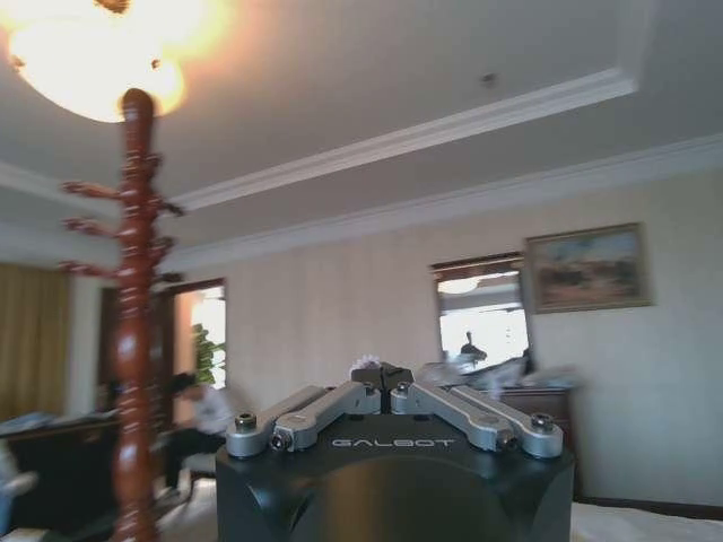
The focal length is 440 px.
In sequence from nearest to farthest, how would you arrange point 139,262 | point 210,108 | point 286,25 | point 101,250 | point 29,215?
point 139,262 → point 286,25 → point 210,108 → point 29,215 → point 101,250

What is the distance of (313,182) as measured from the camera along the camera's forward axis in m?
3.458

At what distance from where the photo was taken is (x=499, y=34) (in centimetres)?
212.2

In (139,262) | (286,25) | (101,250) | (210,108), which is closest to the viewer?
(139,262)

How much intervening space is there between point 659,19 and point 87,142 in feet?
10.714

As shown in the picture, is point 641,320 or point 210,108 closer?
point 210,108

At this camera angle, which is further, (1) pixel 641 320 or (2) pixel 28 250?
(2) pixel 28 250

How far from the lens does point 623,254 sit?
10.580 ft

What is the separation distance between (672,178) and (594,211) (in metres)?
0.542

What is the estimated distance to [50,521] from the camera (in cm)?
287.3

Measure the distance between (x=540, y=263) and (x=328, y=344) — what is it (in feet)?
6.629

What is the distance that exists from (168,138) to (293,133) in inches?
32.37

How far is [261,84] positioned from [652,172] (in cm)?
282.2

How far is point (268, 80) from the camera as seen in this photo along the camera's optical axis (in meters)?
2.378

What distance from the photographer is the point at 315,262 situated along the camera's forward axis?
441.9 centimetres

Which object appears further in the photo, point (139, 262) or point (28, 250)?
point (28, 250)

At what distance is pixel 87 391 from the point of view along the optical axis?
4497 millimetres

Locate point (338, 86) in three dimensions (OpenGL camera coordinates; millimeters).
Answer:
(-103, 1052, -2458)

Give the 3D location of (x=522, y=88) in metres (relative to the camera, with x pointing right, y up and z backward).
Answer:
(0.974, 1.096, -2.585)

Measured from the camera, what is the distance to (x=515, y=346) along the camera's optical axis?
135.11 inches

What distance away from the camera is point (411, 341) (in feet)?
12.645

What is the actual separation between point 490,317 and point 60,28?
3.156 m

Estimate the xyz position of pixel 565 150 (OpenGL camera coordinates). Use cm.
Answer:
(148.9, 88.7, -314.0)
